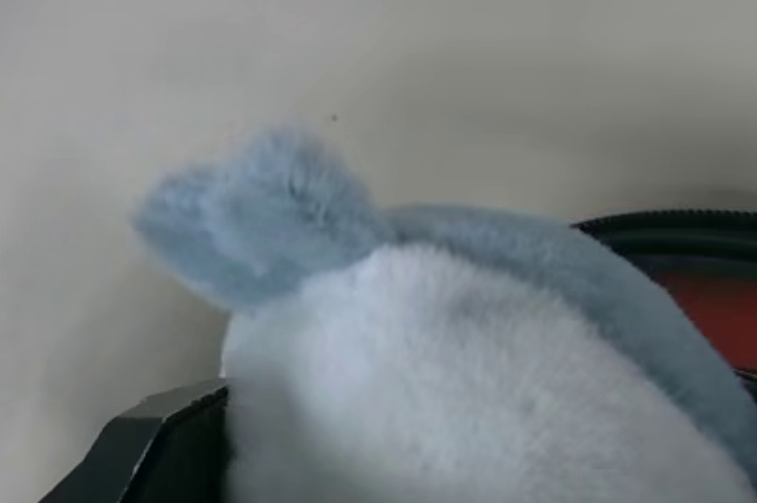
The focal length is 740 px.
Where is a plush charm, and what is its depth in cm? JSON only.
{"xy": [506, 487], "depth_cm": 7.6}
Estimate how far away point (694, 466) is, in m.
0.078
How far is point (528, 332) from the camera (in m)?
0.080
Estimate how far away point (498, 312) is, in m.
0.081
